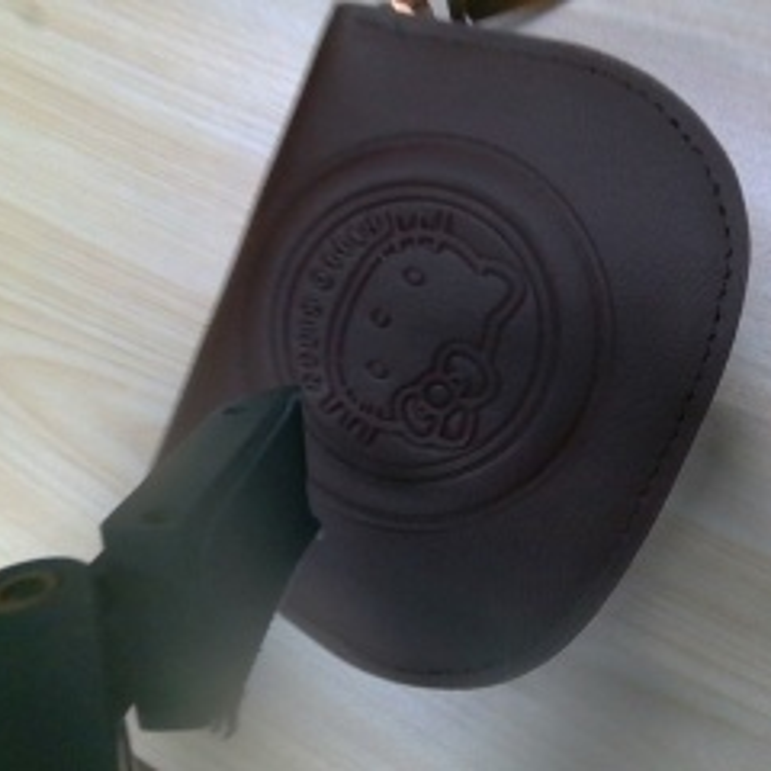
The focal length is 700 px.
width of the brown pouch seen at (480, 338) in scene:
8.2 cm
